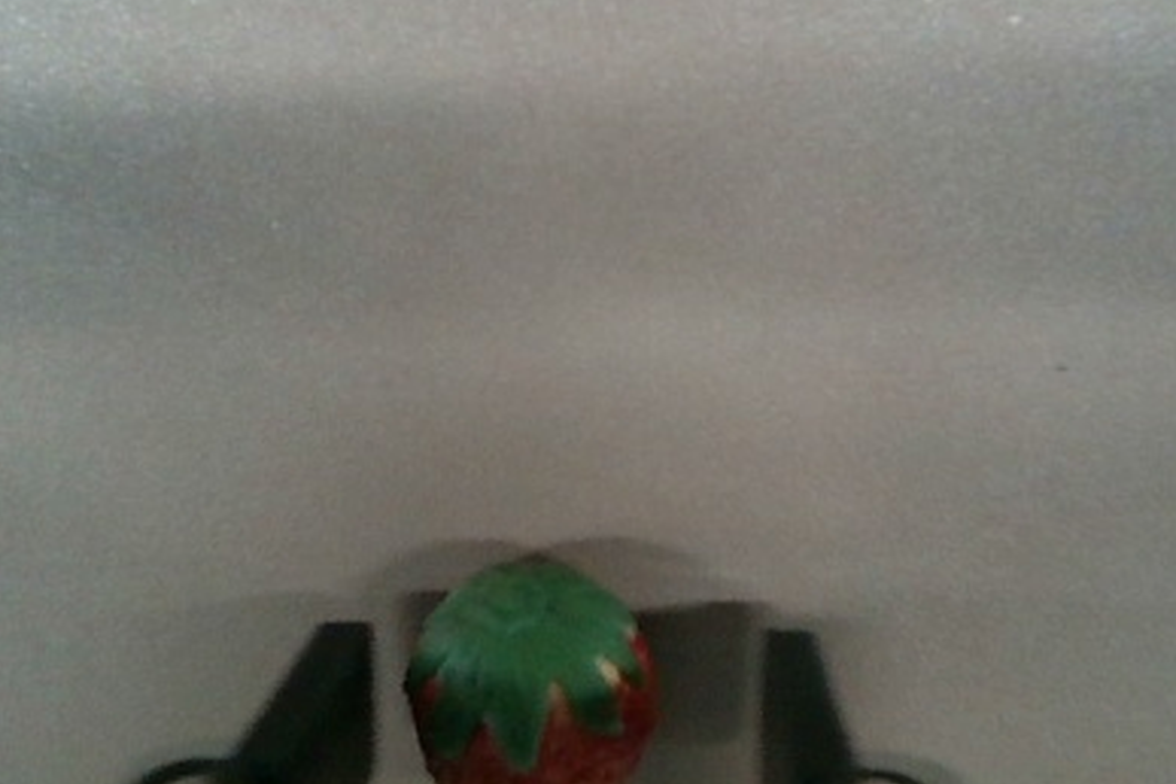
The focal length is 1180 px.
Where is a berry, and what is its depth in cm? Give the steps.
Position in the image: (533, 700)
Endpoints: (419, 733), (652, 656)
Size in pixels = √((652 - 419)² + (733 - 656)²) = 245 px
Physical size ≈ 3.0 cm
Depth = focal length · physical size / size in pixels = 1180 · 3.0 / 245 = 14.4 cm
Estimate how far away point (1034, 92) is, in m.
0.147
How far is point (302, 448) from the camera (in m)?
0.158
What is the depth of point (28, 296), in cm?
15.5
